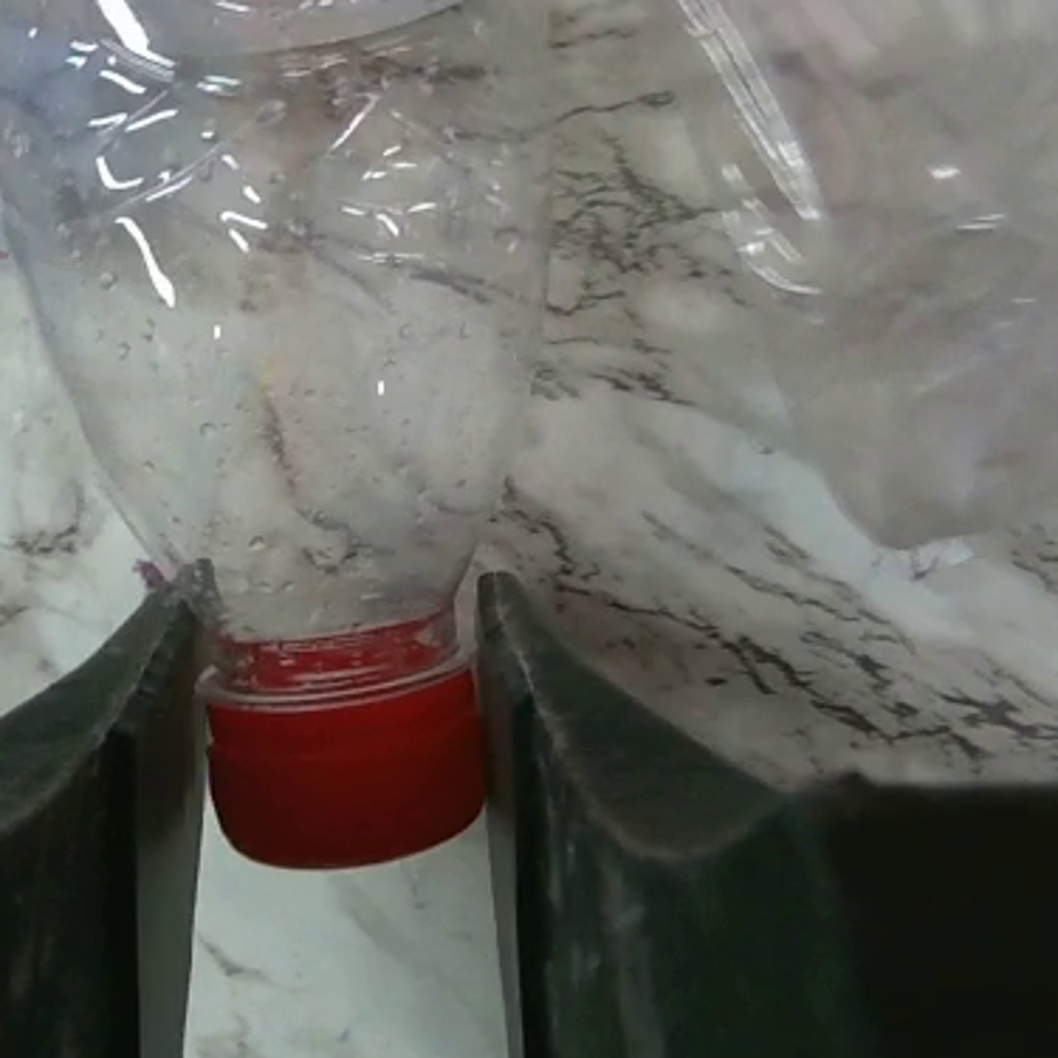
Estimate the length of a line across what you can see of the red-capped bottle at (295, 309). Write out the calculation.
Actual size ≈ 5.4 cm
Edge pixels: (42, 323), (540, 296)
Size in pixels = sqrt((540 - 42)^2 + (323 - 296)^2) = 499 px
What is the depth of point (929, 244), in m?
0.128
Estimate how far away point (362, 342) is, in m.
0.110
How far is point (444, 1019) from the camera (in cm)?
16.7
